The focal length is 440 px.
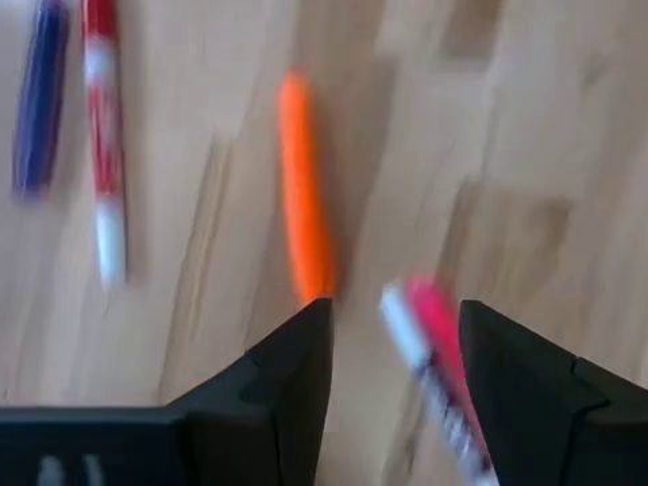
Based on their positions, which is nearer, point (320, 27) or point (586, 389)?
point (586, 389)

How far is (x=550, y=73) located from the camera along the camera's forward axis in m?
0.16

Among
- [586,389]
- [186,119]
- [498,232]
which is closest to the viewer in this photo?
[586,389]

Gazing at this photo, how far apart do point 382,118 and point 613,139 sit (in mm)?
86

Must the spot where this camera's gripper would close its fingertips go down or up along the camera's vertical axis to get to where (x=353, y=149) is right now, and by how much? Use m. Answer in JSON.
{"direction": "up", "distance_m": 0.057}

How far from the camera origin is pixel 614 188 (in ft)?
0.50

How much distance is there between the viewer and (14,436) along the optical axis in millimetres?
36

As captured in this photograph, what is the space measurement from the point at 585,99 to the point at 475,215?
0.194 ft

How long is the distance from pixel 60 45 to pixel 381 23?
13.0 cm

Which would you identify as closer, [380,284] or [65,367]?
[380,284]

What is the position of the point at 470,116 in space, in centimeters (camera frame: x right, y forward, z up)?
(5.6, 16.2, 4.8)

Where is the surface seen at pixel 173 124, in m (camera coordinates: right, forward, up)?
(-0.060, 0.181, 0.047)

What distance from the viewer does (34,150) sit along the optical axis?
18.8cm

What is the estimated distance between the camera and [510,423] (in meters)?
0.07

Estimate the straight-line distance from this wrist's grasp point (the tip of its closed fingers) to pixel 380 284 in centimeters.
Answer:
6.0

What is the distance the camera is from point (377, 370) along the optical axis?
0.553 ft

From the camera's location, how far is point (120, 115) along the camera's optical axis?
185 mm

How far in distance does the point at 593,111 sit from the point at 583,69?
0.053 feet

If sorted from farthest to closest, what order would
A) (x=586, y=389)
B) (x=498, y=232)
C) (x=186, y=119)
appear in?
(x=186, y=119) > (x=498, y=232) > (x=586, y=389)

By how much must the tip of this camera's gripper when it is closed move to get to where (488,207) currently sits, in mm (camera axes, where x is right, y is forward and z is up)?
(42, 53, 34)

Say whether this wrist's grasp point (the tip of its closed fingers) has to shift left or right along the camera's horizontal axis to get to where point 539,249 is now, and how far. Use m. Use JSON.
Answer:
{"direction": "right", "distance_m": 0.061}

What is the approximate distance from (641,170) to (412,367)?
4.46 inches

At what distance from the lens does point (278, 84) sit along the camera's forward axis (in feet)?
0.57

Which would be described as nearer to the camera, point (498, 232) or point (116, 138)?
point (498, 232)

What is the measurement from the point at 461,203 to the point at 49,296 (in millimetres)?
172

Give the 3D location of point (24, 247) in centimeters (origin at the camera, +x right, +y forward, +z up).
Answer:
(-12.4, 19.3, -0.2)

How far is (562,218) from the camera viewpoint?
15.6cm
